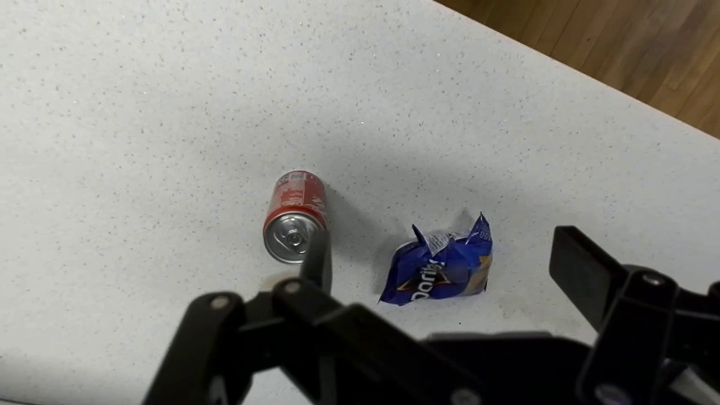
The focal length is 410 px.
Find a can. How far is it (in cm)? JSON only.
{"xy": [296, 211], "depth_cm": 35.0}
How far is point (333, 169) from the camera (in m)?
0.445
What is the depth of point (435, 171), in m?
0.459
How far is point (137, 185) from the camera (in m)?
0.431
